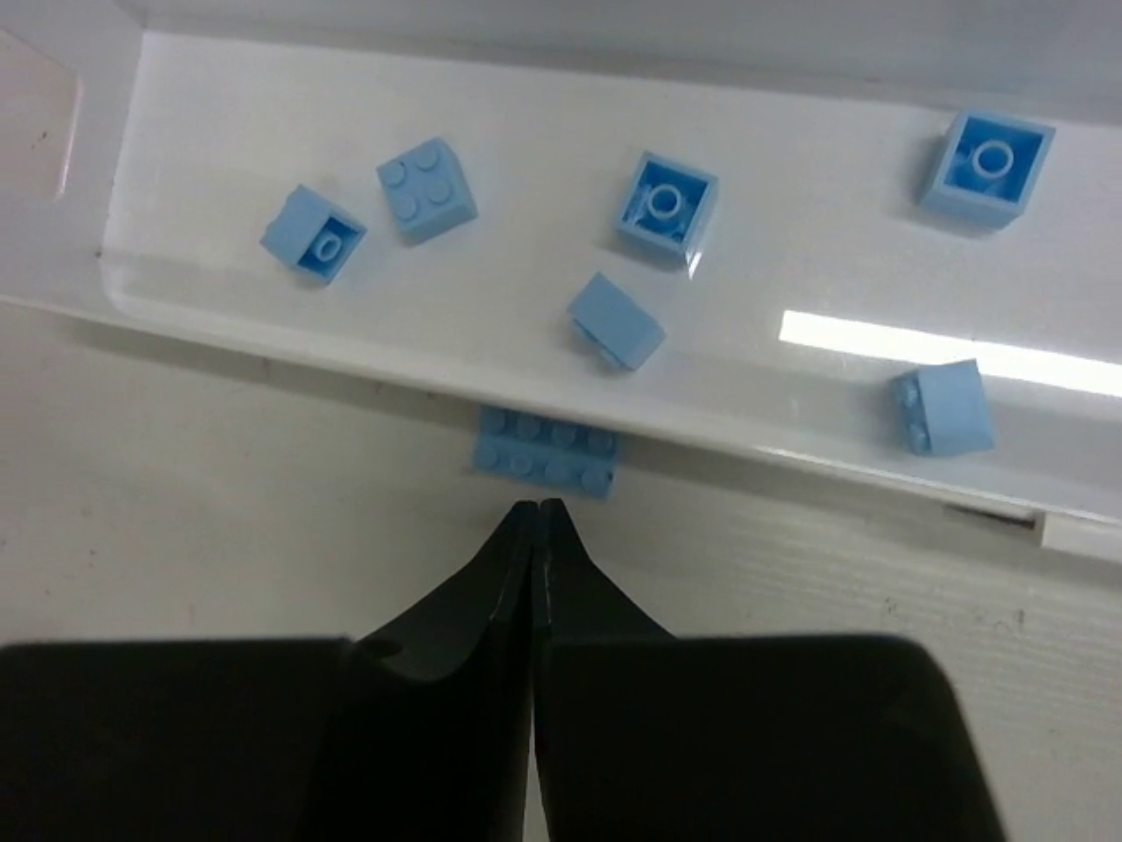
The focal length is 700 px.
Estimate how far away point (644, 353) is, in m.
0.135
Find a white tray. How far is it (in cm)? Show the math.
Position in the image: (819, 232)
Edges: (563, 415), (628, 78)
Apparent size = √((628 - 563)² + (415 - 78)²) = 343 px
Actual size ≈ 7.3 cm
Distance from the camera = focal length · actual size / apparent size = 700 · 7.3 / 343 = 14.9 cm
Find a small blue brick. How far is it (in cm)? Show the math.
Position in the image: (426, 192)
Edges: (410, 152), (444, 232)
Apparent size = √((444 - 410)² + (232 - 152)²) = 87 px
Actual size ≈ 1.8 cm
Distance from the camera = focal length · actual size / apparent size = 700 · 1.8 / 87 = 14.5 cm
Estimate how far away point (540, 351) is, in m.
0.150
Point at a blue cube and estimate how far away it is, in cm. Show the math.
Position in the image: (312, 235)
Edges: (280, 214), (346, 259)
Apparent size = √((346 - 280)² + (259 - 214)²) = 80 px
Actual size ≈ 1.7 cm
Distance from the camera = focal length · actual size / apparent size = 700 · 1.7 / 80 = 14.9 cm
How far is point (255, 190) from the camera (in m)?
0.165
